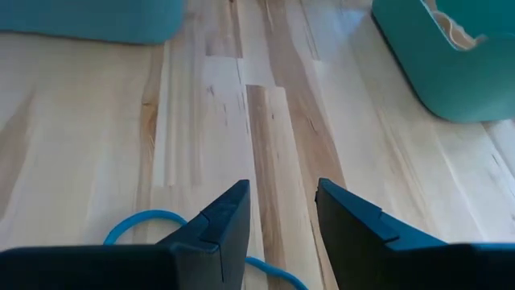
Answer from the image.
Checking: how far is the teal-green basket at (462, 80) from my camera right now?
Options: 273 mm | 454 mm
273 mm
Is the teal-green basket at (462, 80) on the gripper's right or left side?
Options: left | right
right
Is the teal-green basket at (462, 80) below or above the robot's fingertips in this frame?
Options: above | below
above
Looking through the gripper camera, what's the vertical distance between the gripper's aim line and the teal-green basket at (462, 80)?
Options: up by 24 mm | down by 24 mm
up by 24 mm
